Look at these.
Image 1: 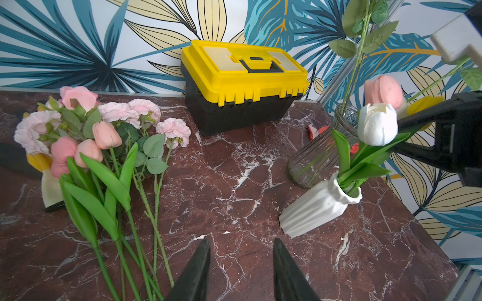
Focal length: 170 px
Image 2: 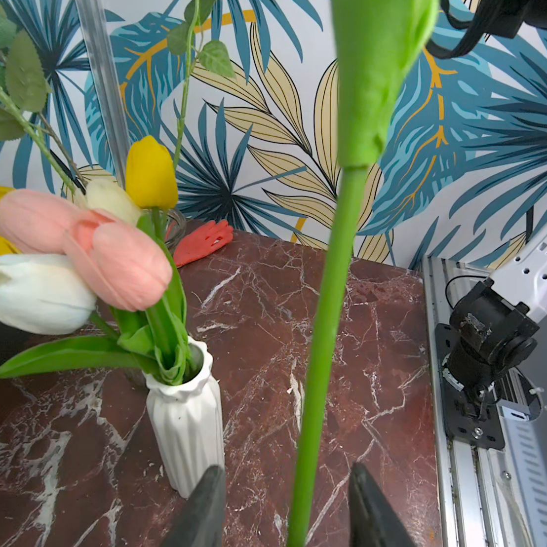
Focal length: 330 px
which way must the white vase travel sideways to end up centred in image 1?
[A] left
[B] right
A
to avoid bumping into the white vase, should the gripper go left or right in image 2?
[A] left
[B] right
B
